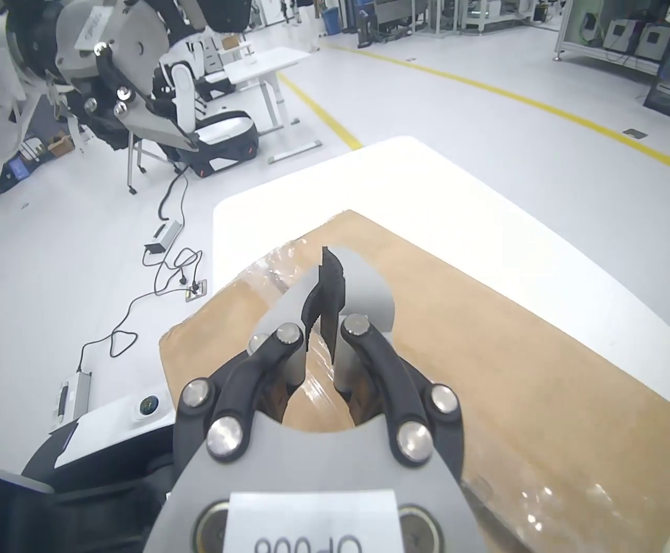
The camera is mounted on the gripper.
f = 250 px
farthest of the box at (497,341) and point (293,347): the box at (497,341)
farther from viewpoint point (134,7) vs point (458,24): point (458,24)
point (129,166) camera range: 211.7 cm
point (308,197) distance from lens: 61.1 cm
depth to point (151,474): 61.4 cm
measured depth of point (250,169): 200.8 cm
